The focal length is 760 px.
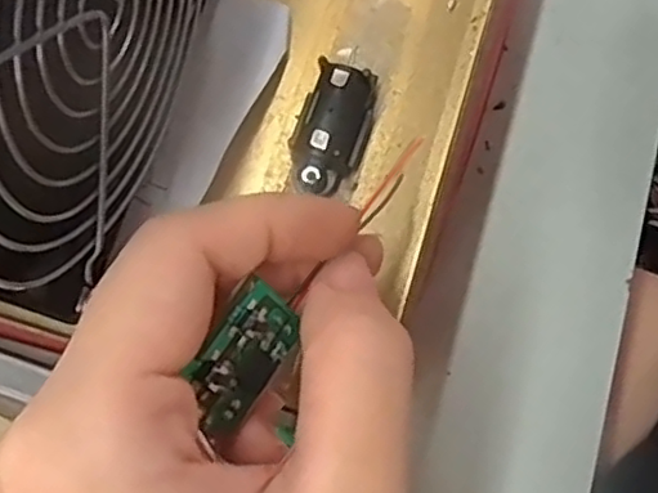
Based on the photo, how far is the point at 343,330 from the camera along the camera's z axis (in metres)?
0.14

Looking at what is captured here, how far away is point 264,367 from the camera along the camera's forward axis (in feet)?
0.50

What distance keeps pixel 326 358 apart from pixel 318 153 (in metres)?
0.07

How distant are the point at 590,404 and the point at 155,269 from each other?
0.558 feet

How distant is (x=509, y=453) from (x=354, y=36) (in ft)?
0.46

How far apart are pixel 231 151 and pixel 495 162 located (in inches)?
4.16

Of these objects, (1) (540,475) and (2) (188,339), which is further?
(1) (540,475)

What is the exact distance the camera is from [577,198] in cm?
26.2

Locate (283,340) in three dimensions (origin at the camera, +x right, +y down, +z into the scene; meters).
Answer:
(-0.009, 0.019, 0.155)

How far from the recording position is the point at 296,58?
21.1cm

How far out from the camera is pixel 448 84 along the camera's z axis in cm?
20.8

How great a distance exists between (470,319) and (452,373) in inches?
0.74

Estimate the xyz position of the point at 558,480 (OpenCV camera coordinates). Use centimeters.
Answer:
(7.3, 7.4, 24.4)

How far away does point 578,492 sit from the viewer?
24.4 cm

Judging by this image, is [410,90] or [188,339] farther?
[410,90]

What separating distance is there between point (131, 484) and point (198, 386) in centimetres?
3.0

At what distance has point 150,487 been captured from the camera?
11.7 cm

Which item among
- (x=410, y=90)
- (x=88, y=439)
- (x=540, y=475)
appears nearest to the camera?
(x=88, y=439)

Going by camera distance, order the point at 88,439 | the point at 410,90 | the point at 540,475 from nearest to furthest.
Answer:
the point at 88,439 → the point at 410,90 → the point at 540,475

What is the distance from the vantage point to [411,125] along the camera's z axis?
20.7cm

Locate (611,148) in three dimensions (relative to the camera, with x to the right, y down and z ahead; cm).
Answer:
(9.9, -3.4, 26.3)

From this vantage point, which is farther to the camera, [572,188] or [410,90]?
[572,188]

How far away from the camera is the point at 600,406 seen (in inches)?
9.72
